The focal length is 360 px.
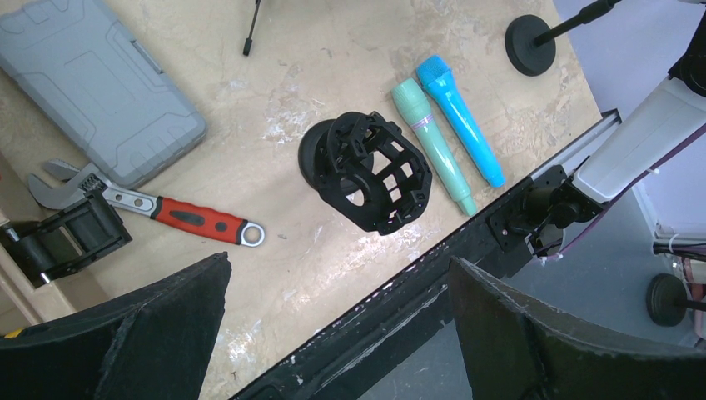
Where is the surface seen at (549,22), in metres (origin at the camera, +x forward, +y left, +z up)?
(0.681, -0.367, 0.347)

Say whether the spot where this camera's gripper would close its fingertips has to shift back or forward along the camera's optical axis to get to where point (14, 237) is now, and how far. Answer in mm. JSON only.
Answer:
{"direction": "forward", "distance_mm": 112}

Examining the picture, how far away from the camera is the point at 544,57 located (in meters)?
0.654

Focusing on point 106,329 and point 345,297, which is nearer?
point 106,329

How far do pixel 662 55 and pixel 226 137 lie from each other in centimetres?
74.8

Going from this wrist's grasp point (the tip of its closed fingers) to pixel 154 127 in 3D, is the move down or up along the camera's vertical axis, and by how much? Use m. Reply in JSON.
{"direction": "up", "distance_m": 0.109}

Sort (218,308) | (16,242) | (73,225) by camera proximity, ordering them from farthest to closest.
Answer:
(73,225) > (16,242) > (218,308)

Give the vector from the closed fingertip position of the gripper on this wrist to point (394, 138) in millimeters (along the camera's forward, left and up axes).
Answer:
(154, -38, 79)

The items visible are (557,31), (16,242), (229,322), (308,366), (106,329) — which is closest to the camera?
(106,329)

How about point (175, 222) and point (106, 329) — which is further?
point (175, 222)

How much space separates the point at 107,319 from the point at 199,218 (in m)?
0.382

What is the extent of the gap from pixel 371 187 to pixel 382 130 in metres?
0.055

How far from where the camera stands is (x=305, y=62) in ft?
1.662

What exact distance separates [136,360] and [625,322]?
2.915 feet

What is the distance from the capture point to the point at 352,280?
0.521 m

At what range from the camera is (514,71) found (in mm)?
646

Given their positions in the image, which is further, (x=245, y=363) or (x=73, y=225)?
(x=245, y=363)

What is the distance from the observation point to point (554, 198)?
0.551m

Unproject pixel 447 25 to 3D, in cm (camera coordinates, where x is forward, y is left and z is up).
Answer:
(59.6, -14.9, 29.8)

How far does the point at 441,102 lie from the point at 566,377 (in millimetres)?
531

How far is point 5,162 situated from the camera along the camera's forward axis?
37.3cm

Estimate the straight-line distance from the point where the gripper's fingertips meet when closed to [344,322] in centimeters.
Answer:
39.1

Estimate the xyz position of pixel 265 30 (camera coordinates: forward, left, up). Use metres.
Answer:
(0.488, 0.127, 0.237)

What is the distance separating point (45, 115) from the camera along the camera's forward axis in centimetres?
39.6

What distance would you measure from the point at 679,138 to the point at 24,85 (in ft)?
2.237

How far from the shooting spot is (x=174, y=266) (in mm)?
439

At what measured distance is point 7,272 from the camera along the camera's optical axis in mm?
246
